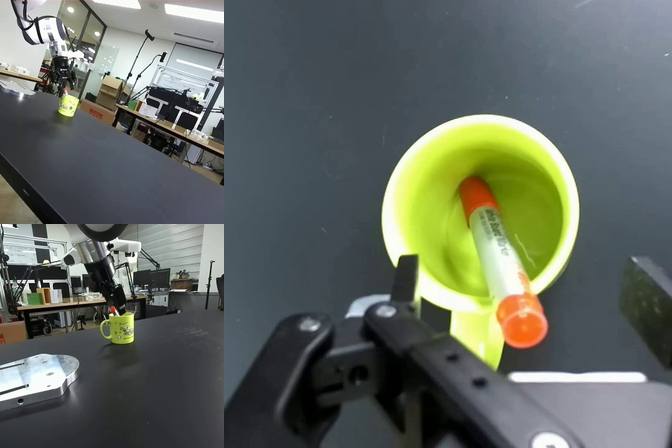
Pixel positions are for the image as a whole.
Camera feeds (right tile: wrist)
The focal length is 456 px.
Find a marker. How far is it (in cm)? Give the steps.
Location: (497, 249)
Edges: (482, 269), (518, 255)
Size in pixels = sqrt((518 - 482)**2 + (269 - 255)**2) = 39 px
True size ~ 1.6 cm
Distance from the camera = focal length * true size / size in pixels = 456 * 1.6 / 39 = 18.7 cm
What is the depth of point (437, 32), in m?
0.319
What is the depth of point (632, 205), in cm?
27.1
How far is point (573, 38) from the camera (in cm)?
29.2
